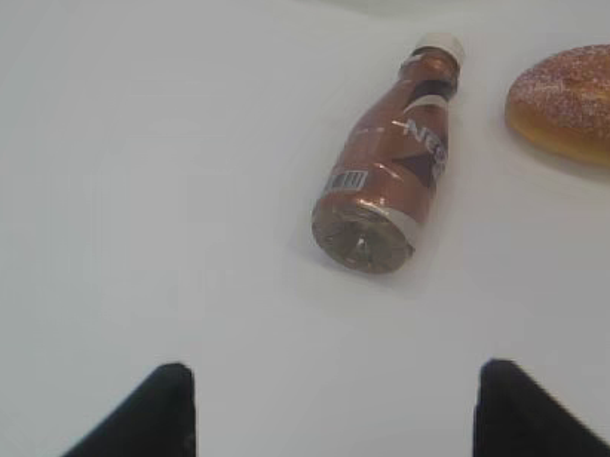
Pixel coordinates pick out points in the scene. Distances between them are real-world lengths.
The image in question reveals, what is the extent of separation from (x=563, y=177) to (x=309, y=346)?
0.192 m

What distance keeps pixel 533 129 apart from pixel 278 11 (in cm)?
21.5

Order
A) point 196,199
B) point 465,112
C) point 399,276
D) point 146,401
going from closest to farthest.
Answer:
1. point 146,401
2. point 399,276
3. point 196,199
4. point 465,112

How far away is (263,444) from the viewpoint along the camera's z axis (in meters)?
0.347

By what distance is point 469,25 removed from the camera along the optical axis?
52.9 cm

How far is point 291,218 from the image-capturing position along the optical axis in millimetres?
426

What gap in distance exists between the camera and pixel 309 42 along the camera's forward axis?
0.521 meters

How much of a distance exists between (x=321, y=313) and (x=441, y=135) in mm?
119

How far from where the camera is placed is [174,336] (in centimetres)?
38.2

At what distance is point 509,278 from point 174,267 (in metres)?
0.185

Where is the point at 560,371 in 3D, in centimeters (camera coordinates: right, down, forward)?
(12.9, 7.2, 36.7)

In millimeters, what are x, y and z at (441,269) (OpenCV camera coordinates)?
(76, 23, 404)

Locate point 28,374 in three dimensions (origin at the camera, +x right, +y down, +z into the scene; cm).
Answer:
(-13.8, 7.3, 37.1)

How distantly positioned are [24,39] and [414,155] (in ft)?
1.012

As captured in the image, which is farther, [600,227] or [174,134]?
[174,134]

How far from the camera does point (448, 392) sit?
361mm

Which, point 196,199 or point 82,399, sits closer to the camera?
point 82,399

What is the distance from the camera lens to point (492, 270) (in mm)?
403

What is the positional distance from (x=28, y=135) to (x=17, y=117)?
0.019 m

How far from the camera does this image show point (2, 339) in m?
0.383

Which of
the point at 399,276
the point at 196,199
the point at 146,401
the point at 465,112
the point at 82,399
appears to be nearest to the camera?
the point at 146,401

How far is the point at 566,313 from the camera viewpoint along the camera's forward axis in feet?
1.268

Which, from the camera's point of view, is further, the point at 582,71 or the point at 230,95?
the point at 230,95
